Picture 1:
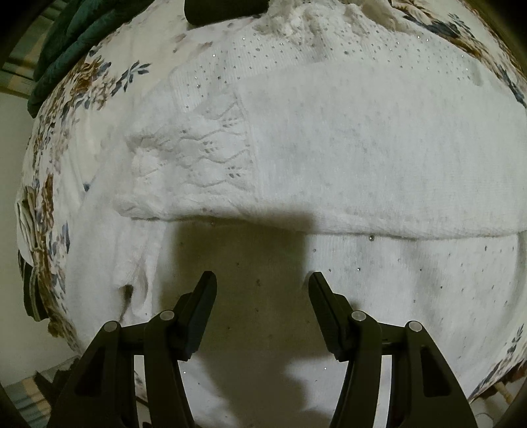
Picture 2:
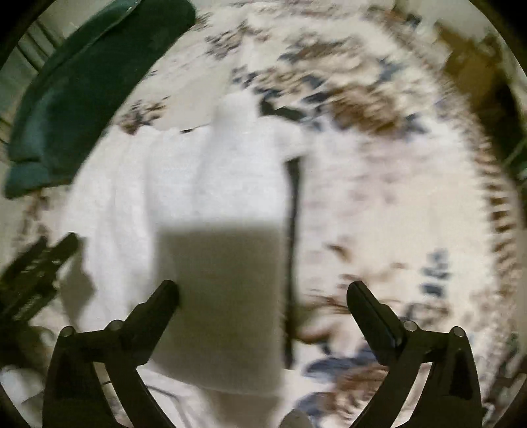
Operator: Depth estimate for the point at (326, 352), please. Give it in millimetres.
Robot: 134 mm, roughly.
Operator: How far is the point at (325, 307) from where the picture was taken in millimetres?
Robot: I'd say 144 mm.
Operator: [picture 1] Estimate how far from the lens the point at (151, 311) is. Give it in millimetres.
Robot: Roughly 141 mm.
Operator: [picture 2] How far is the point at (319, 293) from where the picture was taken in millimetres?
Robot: Close to 148 mm.
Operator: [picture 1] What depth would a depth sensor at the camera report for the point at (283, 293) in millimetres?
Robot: Its depth is about 122 mm.
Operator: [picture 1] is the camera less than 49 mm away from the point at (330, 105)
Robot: nope
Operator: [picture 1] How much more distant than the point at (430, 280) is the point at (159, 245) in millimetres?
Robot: 51 mm.
